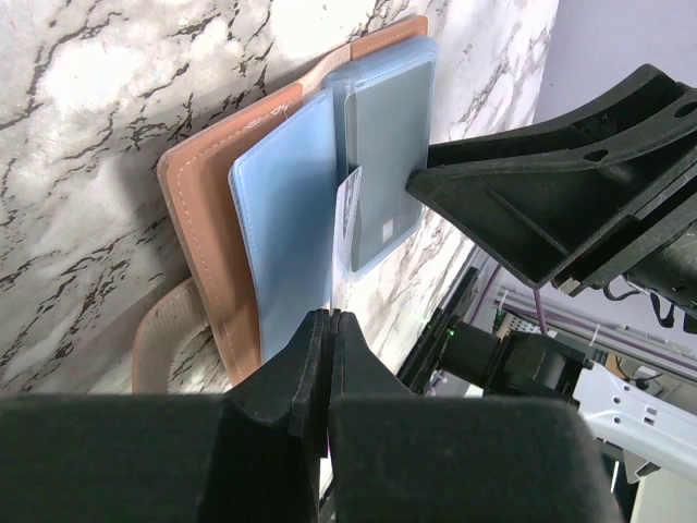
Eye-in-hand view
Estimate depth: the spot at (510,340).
0.468 metres

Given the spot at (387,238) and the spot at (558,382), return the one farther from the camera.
the spot at (558,382)

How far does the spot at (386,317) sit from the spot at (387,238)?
0.118 metres

